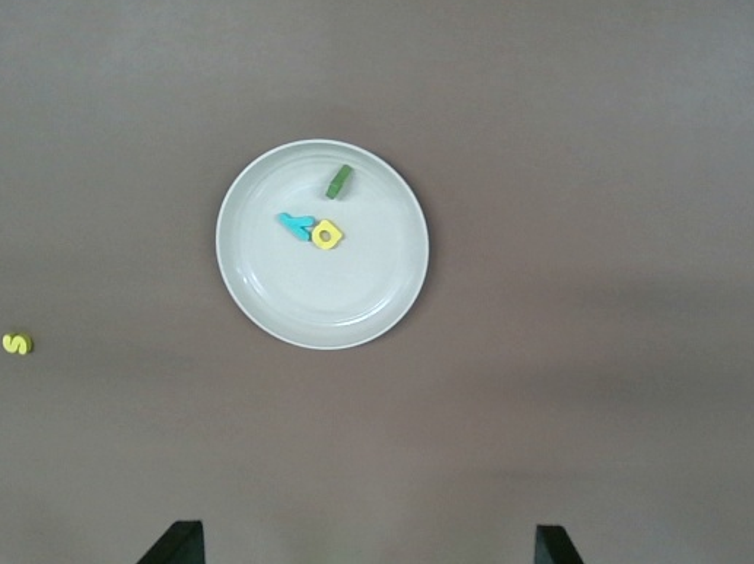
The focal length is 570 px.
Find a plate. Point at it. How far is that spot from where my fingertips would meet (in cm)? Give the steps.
Where the fingertips would meet: pixel (374, 538), depth ~ 16.4 cm
Plate: pixel (315, 298), depth ~ 56.4 cm
Ahead = object depth - fingertip depth = 56.4 - 16.4 = 40.0 cm
Right of the fingertips ~ -8.5 cm
Down from the fingertips ~ -9.5 cm
Distance = sqrt(ahead**2 + right**2 + down**2) = sqrt(40.0**2 + (-8.5)**2 + (-9.5)**2) = 42.0 cm
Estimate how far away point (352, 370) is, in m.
0.595
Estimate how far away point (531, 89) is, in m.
0.503
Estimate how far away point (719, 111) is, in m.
0.507
